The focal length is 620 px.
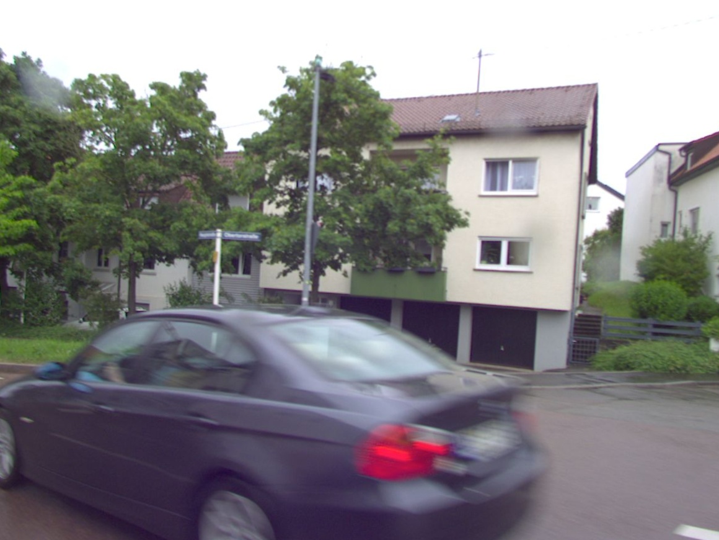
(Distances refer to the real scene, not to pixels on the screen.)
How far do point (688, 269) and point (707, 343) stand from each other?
457 cm

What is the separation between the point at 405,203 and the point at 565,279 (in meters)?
8.89

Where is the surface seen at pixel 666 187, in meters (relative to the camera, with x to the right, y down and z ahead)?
(13.98, -3.63, 29.73)

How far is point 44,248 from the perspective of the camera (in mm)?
23580

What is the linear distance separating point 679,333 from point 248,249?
49.6 ft

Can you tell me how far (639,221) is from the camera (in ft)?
107

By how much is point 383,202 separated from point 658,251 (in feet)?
47.2

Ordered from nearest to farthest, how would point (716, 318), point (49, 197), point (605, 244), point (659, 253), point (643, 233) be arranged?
point (49, 197) → point (716, 318) → point (659, 253) → point (643, 233) → point (605, 244)

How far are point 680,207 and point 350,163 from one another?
1797 cm

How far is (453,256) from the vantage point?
918 inches

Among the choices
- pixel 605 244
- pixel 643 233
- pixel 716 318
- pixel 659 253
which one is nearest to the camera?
pixel 716 318

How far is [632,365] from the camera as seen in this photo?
113 ft

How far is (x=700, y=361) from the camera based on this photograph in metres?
19.7

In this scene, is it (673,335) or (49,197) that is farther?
(673,335)

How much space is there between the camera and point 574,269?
22.4 meters

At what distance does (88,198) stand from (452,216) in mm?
10965

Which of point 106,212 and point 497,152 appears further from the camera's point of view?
point 497,152

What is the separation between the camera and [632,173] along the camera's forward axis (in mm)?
35243

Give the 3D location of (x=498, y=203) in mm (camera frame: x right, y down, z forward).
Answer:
(4930, -2304, 22817)

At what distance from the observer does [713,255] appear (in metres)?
24.9

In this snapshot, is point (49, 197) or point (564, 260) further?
point (564, 260)

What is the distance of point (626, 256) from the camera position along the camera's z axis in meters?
35.2

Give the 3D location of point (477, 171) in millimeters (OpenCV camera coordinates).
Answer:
(4257, -3494, 23119)
